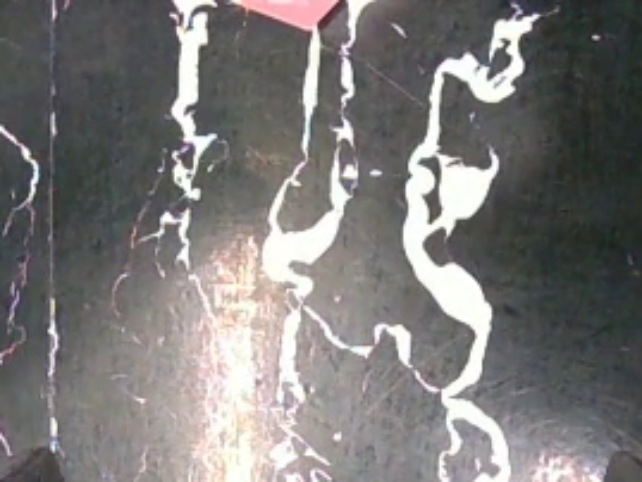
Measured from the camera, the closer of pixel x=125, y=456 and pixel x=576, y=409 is pixel x=576, y=409.
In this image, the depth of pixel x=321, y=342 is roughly 261 mm.
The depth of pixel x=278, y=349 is 265 mm.
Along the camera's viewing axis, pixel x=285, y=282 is 263 mm out.
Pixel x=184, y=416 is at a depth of 276 mm.
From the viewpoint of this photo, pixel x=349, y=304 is 258 mm away.
